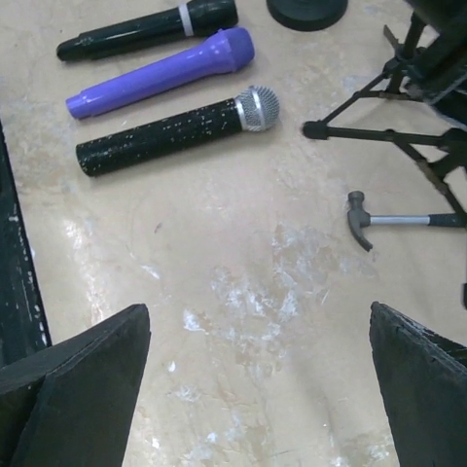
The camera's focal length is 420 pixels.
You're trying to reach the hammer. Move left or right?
right
